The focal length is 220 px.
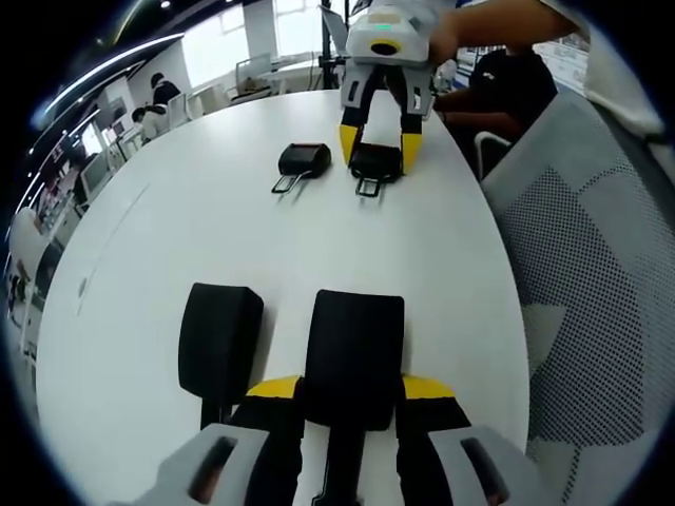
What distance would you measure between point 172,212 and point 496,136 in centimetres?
87.5

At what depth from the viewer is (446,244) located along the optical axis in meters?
0.18

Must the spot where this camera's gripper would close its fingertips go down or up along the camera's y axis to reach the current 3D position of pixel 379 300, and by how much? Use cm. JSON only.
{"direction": "up", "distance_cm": 4.3}

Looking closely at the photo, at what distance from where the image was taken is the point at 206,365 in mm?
107

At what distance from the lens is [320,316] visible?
10.8 centimetres

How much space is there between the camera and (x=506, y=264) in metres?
0.16

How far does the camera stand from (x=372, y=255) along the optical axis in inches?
6.78

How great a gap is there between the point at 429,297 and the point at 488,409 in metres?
0.09

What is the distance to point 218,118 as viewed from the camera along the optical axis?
434 mm

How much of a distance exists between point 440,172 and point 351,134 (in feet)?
0.37

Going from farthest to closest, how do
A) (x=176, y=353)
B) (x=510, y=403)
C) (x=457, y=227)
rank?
(x=457, y=227), (x=176, y=353), (x=510, y=403)

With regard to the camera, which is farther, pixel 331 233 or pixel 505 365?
pixel 331 233

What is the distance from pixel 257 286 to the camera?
0.16m

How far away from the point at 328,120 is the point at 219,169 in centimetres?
20.0

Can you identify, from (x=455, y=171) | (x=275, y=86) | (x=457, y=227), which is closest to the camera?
(x=457, y=227)

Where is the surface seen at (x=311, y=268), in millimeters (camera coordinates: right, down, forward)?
(-26, 0, 168)

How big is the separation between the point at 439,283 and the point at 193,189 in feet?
1.04

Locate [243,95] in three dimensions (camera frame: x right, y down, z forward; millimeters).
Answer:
(-1259, -2109, 1891)

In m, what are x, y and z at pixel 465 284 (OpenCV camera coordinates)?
(0.092, 0.012, 0.156)

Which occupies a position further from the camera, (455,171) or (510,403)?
(455,171)

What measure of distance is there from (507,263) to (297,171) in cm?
22.8

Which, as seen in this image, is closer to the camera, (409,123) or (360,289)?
(360,289)

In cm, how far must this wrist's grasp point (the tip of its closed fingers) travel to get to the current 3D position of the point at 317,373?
2.8

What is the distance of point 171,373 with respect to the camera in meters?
0.12

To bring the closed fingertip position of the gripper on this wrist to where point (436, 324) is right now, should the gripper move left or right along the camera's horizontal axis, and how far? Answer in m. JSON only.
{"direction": "right", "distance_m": 0.058}

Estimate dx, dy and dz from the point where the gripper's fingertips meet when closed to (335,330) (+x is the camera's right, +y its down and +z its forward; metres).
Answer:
(-0.009, -0.029, -0.012)

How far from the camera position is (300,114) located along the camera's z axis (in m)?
0.36
